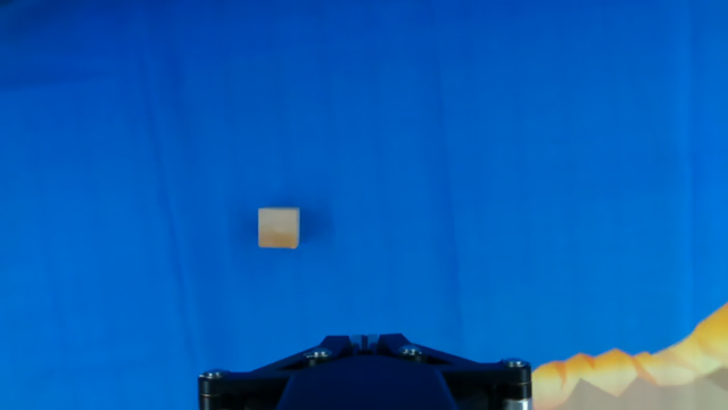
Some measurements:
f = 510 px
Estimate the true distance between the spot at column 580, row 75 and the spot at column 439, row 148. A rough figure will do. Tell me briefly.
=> Roughly 14 cm in a straight line.
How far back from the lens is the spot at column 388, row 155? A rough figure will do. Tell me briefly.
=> I'd estimate 44 cm.
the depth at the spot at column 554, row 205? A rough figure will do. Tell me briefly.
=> 45 cm.
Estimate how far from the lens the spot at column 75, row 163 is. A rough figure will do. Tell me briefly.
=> Depth: 43 cm.
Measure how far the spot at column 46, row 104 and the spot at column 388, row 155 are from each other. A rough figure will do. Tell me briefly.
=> I'd say 29 cm.
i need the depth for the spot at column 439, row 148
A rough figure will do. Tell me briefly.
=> That's 44 cm.
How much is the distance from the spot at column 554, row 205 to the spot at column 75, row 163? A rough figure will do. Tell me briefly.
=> Roughly 41 cm in a straight line.
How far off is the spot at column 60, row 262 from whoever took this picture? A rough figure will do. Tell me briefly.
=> The camera is 44 cm from the spot at column 60, row 262.
